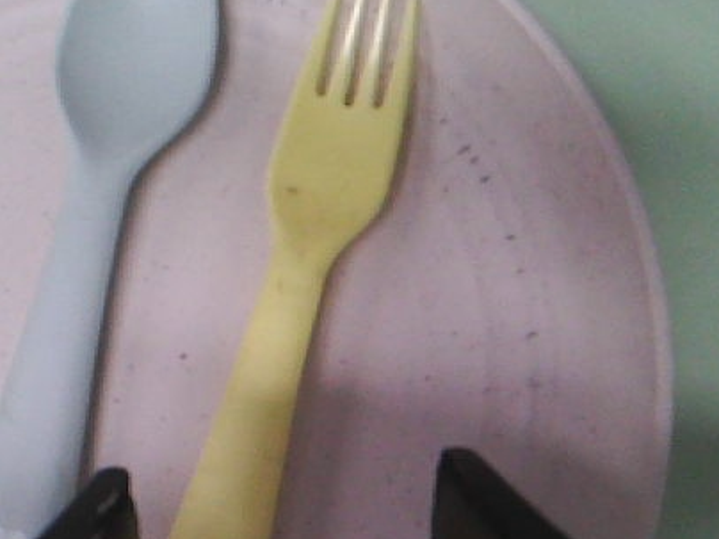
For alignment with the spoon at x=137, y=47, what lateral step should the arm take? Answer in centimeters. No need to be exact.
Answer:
Left by 3 cm.
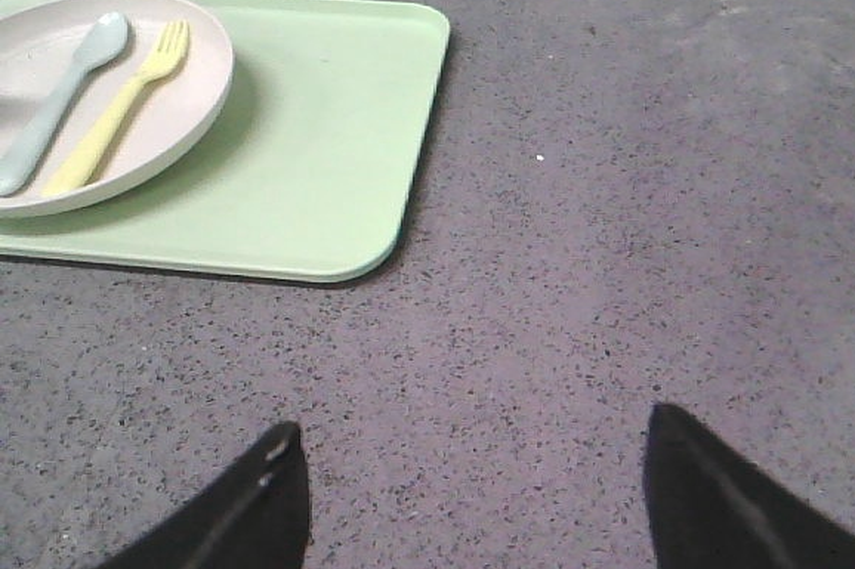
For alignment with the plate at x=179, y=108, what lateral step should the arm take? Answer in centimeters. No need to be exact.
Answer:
Left by 19 cm.
